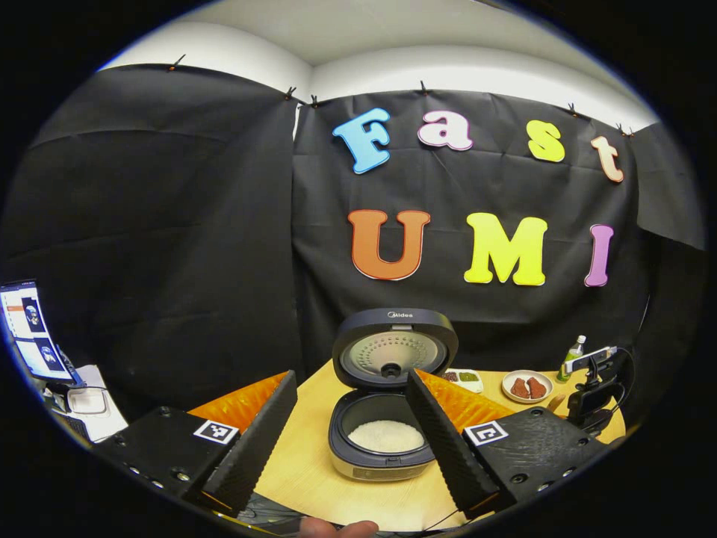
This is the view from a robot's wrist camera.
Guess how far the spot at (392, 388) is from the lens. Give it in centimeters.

42.8 centimeters.

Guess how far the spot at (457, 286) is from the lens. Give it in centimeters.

84.1 centimeters.

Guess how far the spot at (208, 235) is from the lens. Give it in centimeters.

67.8 centimeters.

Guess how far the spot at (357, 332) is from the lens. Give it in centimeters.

35.2 centimeters.

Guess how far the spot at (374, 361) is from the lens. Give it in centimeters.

42.2 centimeters.

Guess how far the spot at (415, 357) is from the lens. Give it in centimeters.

40.9 centimeters.

